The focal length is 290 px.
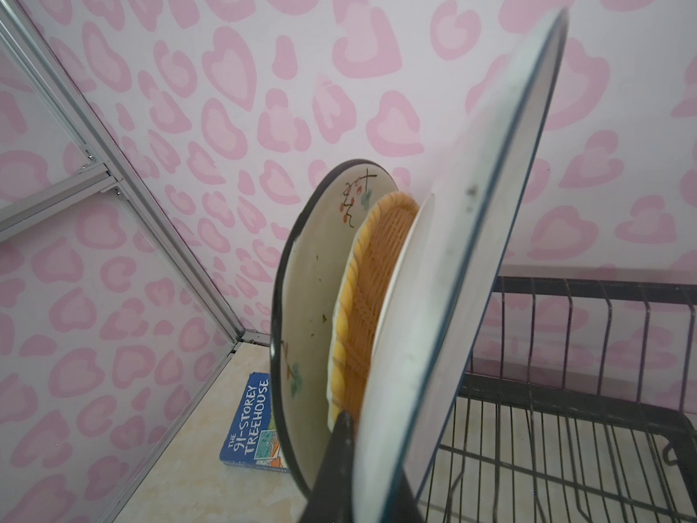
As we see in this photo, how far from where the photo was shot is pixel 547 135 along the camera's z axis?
0.254m

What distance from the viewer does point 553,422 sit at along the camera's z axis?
37.2 centimetres

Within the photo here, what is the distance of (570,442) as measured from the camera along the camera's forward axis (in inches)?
13.78

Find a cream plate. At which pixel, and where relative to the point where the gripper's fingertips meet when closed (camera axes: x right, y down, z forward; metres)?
(309, 280), offset (-0.020, -0.043, 0.041)

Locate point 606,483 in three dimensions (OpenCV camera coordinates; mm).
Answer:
(290, 233, 316)

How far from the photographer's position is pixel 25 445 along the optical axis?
0.437 metres

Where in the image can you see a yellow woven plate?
[368, 290]

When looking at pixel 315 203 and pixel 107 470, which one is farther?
pixel 107 470

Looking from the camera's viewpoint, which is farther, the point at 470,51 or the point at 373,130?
the point at 373,130

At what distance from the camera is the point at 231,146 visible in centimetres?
40.4

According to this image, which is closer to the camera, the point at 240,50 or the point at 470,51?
the point at 470,51

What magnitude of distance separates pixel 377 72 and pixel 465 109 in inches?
3.53

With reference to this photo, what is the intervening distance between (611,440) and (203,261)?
2.308ft

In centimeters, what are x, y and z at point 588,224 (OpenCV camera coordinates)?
(23.7, -3.4, 28.0)

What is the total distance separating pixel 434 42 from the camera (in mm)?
250

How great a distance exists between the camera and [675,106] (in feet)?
0.689

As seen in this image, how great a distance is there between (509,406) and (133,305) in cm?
64.6

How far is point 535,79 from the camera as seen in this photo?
6.9 centimetres

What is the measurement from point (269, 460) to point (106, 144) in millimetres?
523
